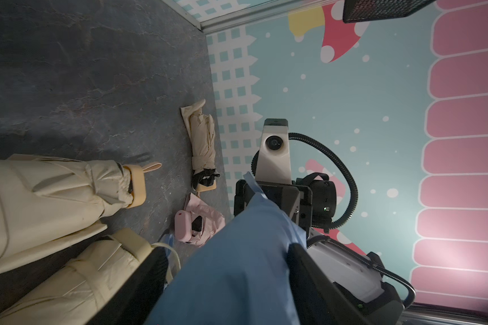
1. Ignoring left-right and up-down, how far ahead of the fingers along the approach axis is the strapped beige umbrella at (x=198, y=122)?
about 14.7 in
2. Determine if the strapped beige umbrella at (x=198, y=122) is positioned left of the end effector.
yep
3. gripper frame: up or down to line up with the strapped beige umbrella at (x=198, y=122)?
down
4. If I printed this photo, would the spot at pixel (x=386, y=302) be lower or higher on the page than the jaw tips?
lower
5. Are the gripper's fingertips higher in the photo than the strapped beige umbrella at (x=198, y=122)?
nope
